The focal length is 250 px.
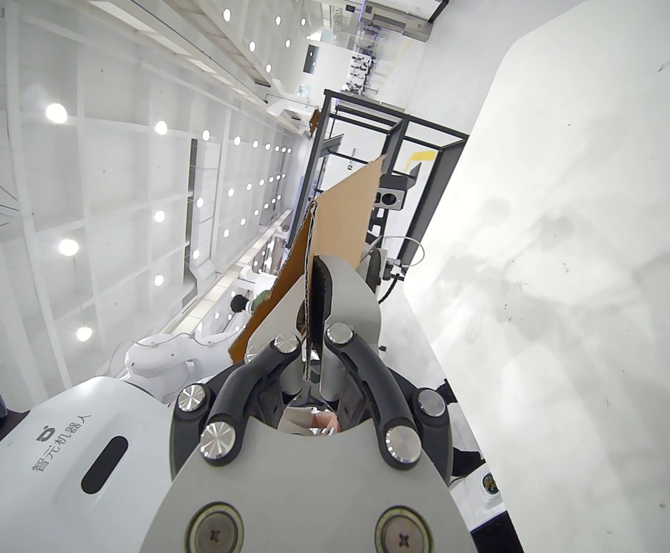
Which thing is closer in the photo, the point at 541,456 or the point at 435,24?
the point at 541,456

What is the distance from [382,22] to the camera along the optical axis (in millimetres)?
2939

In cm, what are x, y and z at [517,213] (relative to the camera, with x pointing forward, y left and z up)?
(35.2, -29.5, 8.0)

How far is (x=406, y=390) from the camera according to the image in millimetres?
78

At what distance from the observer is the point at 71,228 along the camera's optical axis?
103.60 inches

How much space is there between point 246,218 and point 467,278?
6.14 metres

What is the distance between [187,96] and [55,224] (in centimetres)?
255.1

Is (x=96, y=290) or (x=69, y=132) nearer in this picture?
(x=69, y=132)

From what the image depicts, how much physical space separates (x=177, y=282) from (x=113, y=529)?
4820mm

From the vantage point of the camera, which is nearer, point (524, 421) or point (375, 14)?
point (524, 421)

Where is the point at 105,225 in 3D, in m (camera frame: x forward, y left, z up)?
(3.025, 2.598, 0.521)

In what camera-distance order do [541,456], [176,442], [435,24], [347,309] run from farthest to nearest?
1. [435,24]
2. [541,456]
3. [347,309]
4. [176,442]

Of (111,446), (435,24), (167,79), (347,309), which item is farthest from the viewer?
(167,79)

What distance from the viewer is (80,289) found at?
9.493 feet

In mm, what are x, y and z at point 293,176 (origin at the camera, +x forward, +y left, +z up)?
(6144, 630, 2226)

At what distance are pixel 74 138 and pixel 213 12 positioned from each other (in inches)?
100.01

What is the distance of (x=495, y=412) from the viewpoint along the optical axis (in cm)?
30.2

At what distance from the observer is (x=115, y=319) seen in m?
3.44

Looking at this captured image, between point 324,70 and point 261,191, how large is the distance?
288.3 centimetres

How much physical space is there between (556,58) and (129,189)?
4.05 m

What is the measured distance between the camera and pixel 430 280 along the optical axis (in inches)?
21.97

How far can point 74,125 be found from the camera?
94.41 inches

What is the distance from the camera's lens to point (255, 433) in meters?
0.06
